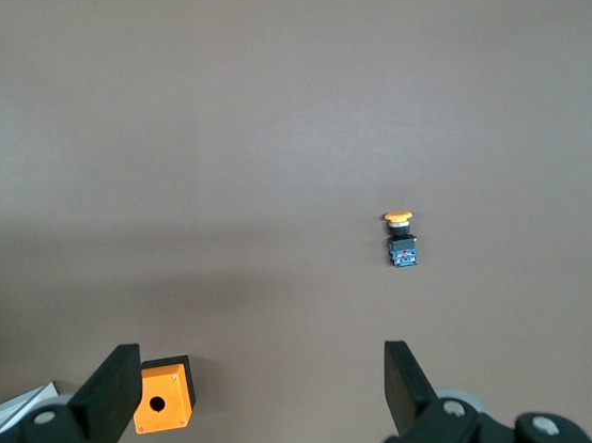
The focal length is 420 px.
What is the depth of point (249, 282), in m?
0.627
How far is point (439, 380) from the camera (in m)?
0.639
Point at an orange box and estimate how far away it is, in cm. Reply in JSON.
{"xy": [167, 402], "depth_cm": 57.0}
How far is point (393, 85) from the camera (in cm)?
61.6
